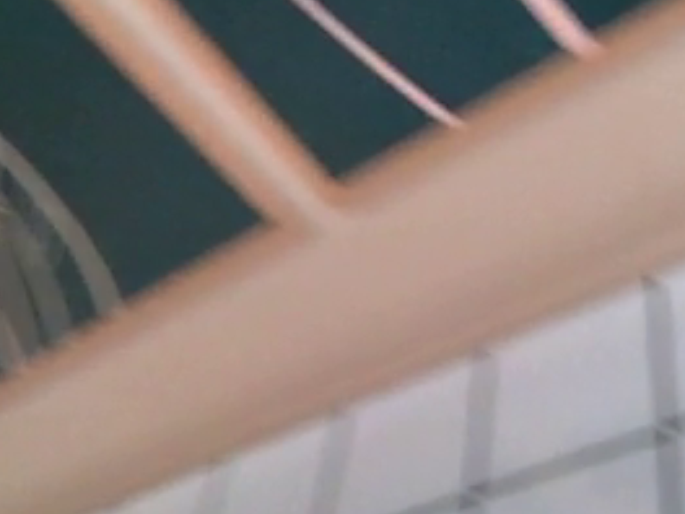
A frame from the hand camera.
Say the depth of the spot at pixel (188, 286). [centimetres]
59.9

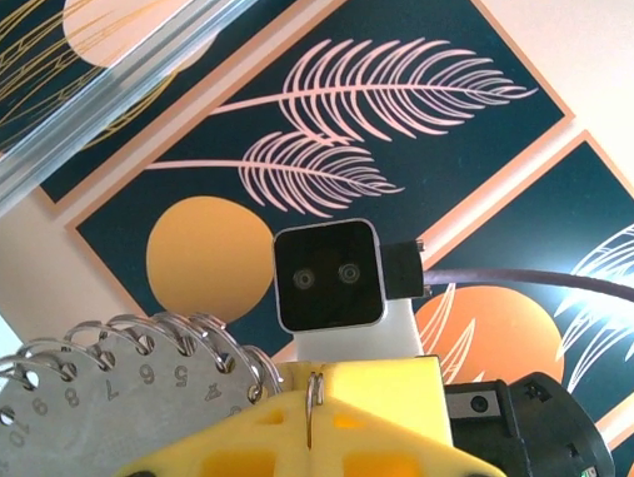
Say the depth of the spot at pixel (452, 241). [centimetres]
67.6

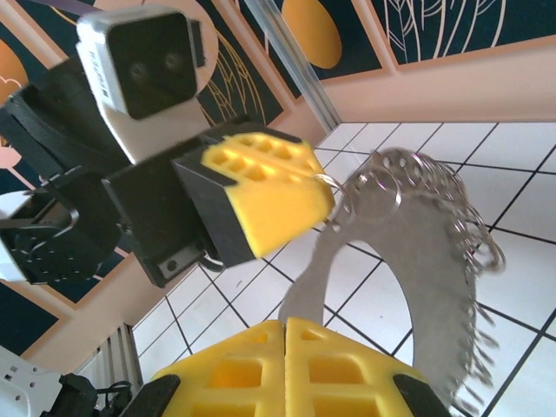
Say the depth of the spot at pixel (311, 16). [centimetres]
71.6

